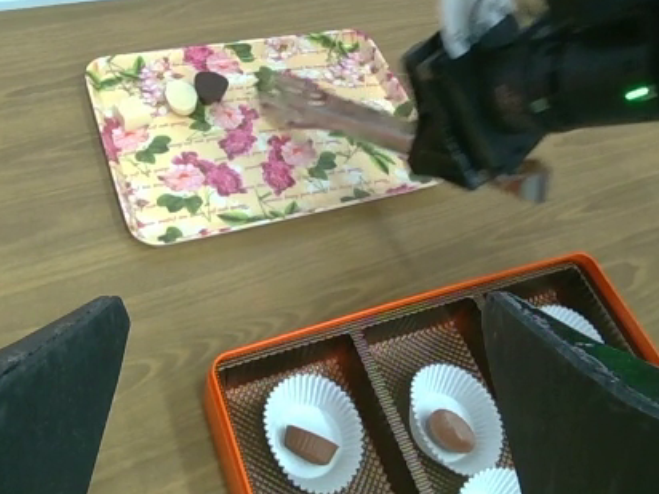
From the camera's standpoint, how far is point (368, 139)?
468 mm

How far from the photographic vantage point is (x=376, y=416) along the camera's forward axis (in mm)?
417

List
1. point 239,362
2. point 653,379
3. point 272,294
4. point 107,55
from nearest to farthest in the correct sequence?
point 653,379, point 239,362, point 272,294, point 107,55

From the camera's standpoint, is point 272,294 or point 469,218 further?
point 469,218

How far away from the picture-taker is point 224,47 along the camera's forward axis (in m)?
0.61

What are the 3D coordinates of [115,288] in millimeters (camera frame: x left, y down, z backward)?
(159, 31, -459)

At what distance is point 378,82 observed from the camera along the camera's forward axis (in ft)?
2.10

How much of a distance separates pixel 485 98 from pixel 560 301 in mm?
229

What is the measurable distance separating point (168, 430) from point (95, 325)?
310mm

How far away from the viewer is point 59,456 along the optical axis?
0.11m

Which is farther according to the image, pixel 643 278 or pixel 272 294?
pixel 643 278

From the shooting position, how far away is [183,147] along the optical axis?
1.769 ft

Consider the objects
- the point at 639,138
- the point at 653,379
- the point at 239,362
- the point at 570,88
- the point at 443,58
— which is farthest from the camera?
the point at 639,138

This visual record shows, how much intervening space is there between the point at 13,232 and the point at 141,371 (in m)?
0.15

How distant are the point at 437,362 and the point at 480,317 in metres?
0.05

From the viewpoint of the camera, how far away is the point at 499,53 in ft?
1.15

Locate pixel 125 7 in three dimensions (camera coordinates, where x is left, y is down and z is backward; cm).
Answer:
(20.7, -24.4, -62.1)

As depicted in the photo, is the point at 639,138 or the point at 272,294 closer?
the point at 272,294

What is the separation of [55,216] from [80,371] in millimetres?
397

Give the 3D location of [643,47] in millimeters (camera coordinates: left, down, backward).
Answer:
(-147, -93, -293)

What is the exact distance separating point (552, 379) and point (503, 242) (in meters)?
0.47

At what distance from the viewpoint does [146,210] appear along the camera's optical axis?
0.50m

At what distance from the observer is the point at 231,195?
52.4 centimetres
